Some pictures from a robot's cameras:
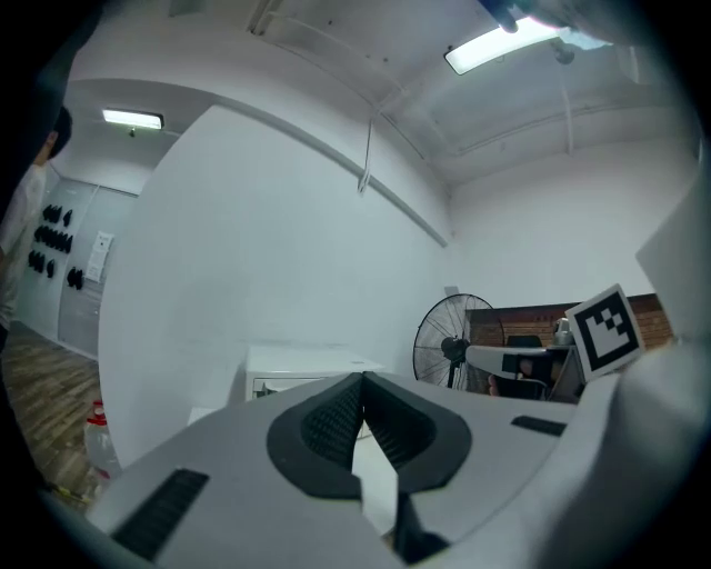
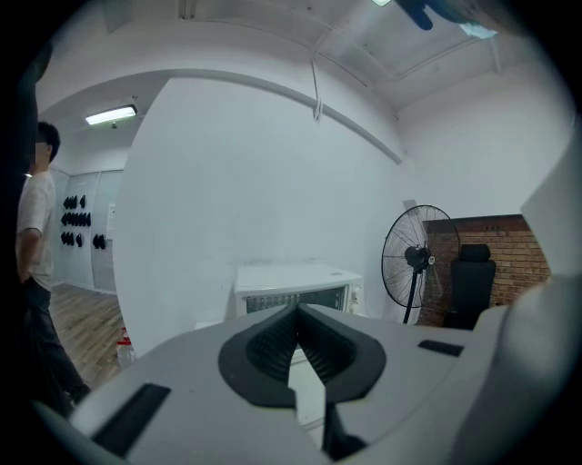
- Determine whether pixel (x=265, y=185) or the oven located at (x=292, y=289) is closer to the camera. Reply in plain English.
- The oven located at (x=292, y=289), it seems.
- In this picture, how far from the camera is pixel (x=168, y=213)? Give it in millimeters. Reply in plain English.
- Somewhere near 457 mm.
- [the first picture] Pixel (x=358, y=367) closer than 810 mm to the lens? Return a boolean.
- True
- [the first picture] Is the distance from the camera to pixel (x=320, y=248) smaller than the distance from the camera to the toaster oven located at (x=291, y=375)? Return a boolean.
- False
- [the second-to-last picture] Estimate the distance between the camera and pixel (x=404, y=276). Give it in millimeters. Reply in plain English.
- Somewhere near 1198 mm.
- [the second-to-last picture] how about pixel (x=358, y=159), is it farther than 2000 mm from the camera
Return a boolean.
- False
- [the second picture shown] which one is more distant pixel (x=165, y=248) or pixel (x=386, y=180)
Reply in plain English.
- Pixel (x=386, y=180).
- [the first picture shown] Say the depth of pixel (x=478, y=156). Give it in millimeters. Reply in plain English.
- It's 1381 mm away.
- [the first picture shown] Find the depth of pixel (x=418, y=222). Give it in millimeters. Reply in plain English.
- Its depth is about 1422 mm.
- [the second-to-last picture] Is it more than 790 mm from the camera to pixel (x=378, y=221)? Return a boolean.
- True
